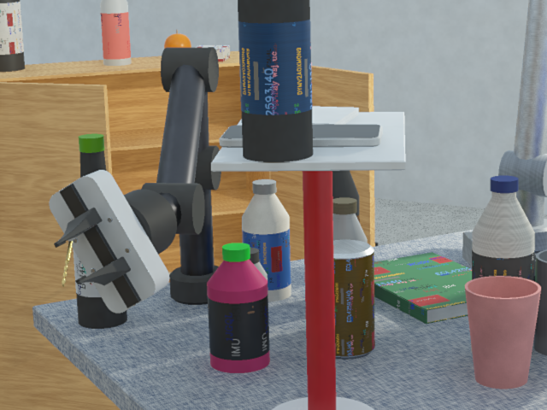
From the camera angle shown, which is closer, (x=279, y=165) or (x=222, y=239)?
(x=279, y=165)

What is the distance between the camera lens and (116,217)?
3.993 ft

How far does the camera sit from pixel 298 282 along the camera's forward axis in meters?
1.69

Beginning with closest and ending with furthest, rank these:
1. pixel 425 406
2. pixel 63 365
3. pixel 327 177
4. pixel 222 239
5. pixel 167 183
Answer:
pixel 327 177 < pixel 425 406 < pixel 167 183 < pixel 63 365 < pixel 222 239

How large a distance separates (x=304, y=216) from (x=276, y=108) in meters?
0.17

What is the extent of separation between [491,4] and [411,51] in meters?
0.39

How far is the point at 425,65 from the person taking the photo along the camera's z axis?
5.11 m

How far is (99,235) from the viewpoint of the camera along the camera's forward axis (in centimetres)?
122.0

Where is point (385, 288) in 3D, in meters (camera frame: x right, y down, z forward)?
(0.141, 0.105, 1.598)

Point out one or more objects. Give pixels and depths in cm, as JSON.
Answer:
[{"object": "cup", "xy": [502, 328], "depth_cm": 129.1}, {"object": "book", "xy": [423, 286], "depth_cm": 160.1}]

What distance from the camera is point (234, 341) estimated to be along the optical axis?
1.37m

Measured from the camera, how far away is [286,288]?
5.330 ft

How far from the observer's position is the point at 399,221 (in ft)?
16.29

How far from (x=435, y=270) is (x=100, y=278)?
601 mm

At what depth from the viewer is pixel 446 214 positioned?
16.564 ft

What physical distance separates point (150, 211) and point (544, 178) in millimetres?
707

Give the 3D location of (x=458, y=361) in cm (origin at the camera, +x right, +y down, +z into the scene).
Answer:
(20.3, 17.2, 139.4)

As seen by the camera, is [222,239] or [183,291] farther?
[222,239]
